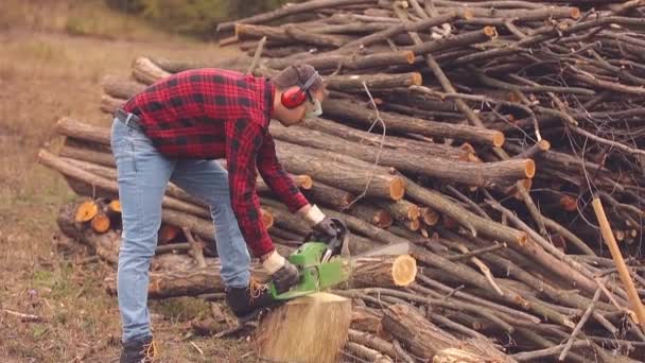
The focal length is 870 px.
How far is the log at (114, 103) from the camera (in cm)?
893.0
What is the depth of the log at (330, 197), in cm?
642.6
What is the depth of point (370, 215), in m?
6.344
